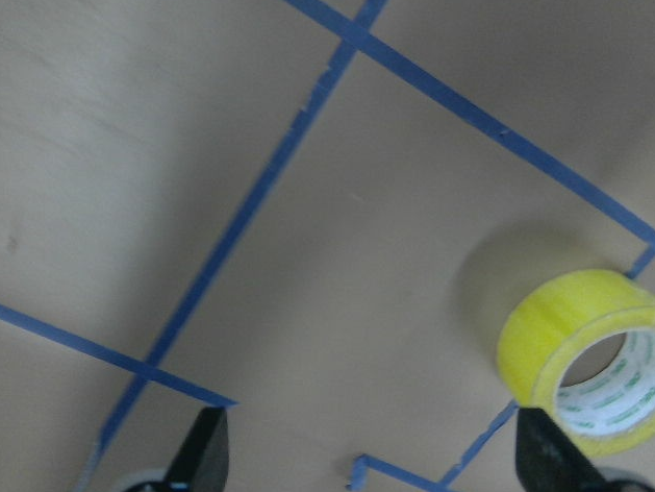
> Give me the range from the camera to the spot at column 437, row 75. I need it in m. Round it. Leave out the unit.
0.28
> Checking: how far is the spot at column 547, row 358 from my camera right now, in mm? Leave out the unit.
302
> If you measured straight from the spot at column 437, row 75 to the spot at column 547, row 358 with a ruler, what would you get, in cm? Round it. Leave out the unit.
19
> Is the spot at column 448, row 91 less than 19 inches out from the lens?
yep
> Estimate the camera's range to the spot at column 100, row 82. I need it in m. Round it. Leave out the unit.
0.27
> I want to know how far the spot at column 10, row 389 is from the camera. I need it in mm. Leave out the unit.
322
